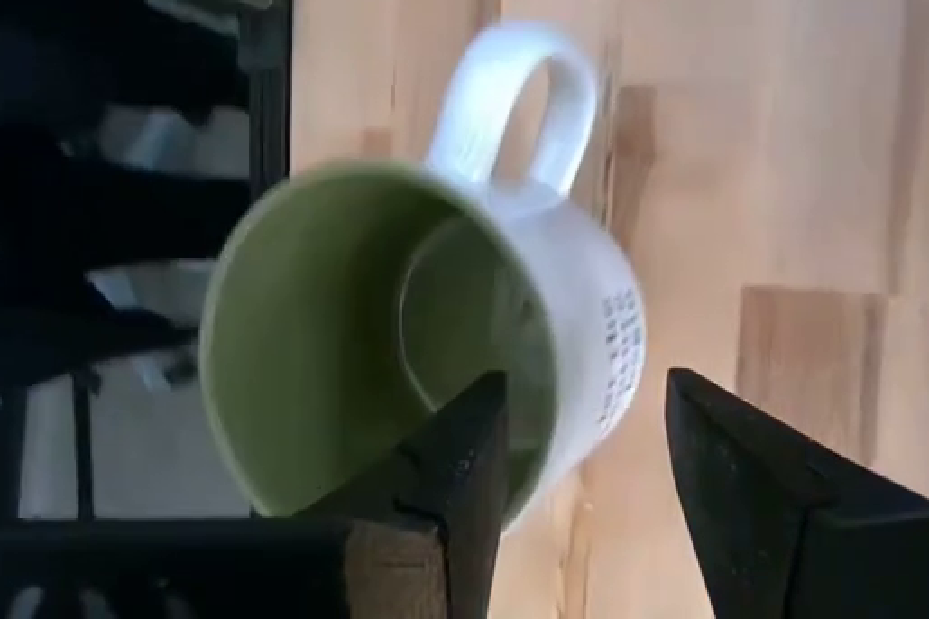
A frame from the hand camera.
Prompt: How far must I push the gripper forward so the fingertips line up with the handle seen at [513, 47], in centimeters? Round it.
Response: ~4 cm

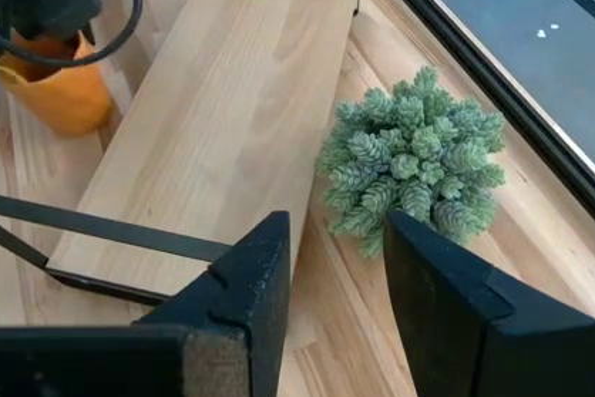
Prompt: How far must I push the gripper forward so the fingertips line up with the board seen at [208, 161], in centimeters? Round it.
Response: ~29 cm

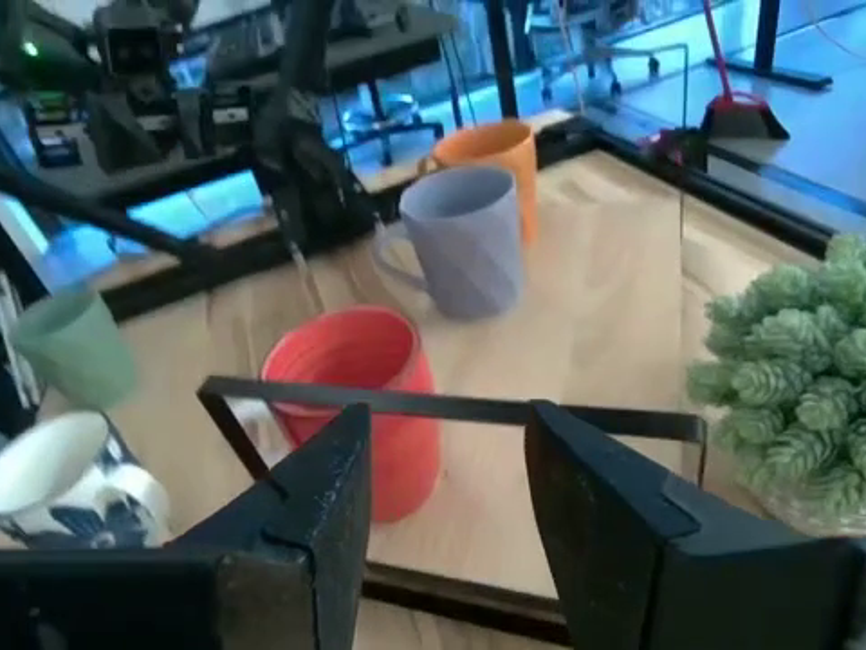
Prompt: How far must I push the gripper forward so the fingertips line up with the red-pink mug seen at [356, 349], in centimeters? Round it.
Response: ~21 cm

